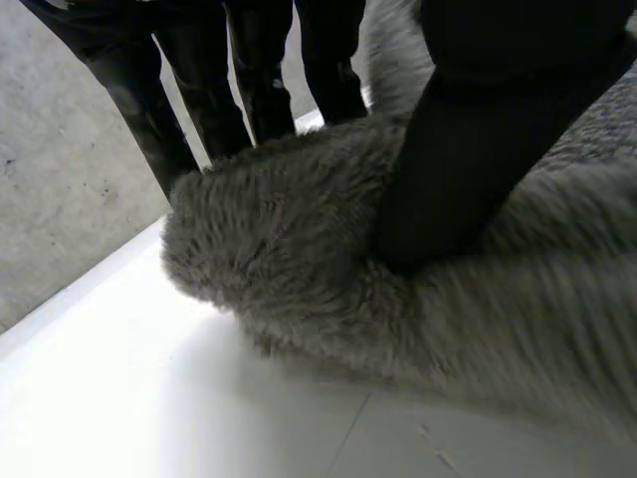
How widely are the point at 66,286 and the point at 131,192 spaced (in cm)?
16.5

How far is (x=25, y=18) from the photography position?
520 millimetres

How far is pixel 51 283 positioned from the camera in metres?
0.514

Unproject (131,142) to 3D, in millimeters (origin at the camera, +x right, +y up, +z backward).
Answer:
(-293, 155, -607)

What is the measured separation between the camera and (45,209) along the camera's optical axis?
20.33 inches

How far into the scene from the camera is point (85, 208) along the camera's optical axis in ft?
1.807

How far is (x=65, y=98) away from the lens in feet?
1.788

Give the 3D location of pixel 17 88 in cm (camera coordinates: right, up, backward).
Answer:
(-39.5, 20.2, -50.7)

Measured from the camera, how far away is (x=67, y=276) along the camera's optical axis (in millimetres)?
527

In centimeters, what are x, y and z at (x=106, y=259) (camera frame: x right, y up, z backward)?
(-30.4, -2.5, -55.7)

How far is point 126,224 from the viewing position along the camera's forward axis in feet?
1.936

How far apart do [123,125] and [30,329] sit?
32.0 cm

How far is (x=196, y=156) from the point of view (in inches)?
26.90

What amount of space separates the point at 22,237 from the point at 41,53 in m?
0.254

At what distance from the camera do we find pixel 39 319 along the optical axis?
1.531ft
